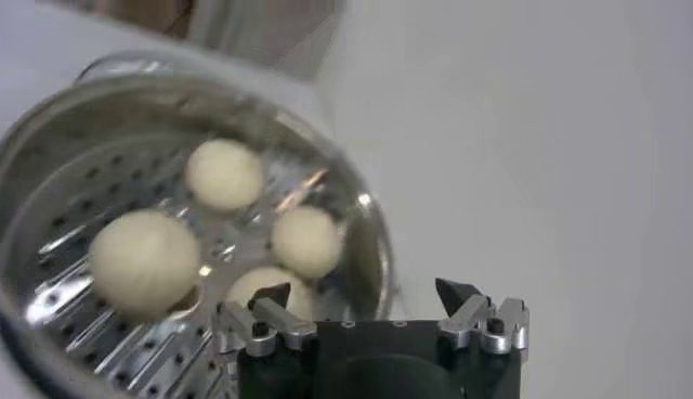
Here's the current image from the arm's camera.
Of the two, the point at (x=406, y=370) and the point at (x=236, y=178), the farther is the point at (x=236, y=178).
The Euclidean distance from the point at (x=677, y=364) to the point at (x=236, y=178) measures 47.4 centimetres.
The nearer to the camera, of the point at (x=138, y=258) and the point at (x=677, y=364), is the point at (x=138, y=258).
The point at (x=106, y=115) has a depth from the camera of 30.7 centimetres.
As the crow flies, the point at (x=513, y=139) to the point at (x=106, y=115) is 48.7 centimetres.
In this image, the depth of the point at (x=600, y=200) is roughly 42.0 centimetres.
